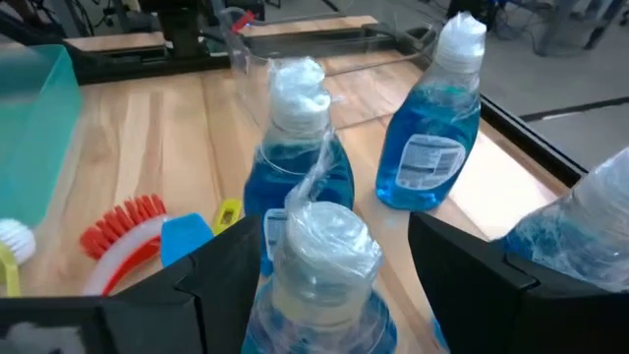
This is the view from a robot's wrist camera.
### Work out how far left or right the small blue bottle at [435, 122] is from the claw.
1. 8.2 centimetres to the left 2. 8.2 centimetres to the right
2

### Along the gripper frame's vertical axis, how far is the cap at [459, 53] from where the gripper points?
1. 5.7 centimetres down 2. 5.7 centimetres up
2

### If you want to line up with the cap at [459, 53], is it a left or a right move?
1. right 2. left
1

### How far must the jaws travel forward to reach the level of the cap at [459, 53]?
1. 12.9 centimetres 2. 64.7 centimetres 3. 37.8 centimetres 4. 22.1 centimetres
1

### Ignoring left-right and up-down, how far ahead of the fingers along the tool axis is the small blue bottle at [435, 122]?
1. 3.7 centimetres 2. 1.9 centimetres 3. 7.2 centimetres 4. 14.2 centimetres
4

